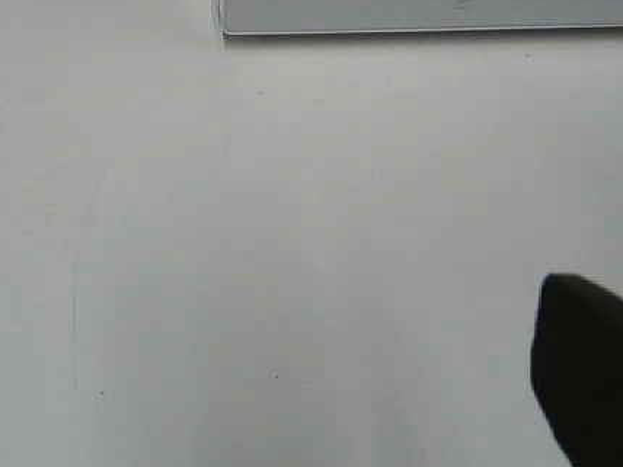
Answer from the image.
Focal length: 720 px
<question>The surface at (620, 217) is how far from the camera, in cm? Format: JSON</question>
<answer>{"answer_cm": 47.5}</answer>
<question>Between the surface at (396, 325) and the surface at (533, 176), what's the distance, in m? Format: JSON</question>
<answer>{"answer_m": 0.152}</answer>
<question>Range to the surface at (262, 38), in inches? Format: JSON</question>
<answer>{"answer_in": 21.3}</answer>
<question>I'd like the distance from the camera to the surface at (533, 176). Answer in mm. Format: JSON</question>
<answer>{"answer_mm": 488}</answer>
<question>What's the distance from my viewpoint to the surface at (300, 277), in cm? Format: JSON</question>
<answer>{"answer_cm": 42.4}</answer>
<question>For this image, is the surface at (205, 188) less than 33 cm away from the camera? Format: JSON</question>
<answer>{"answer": false}</answer>
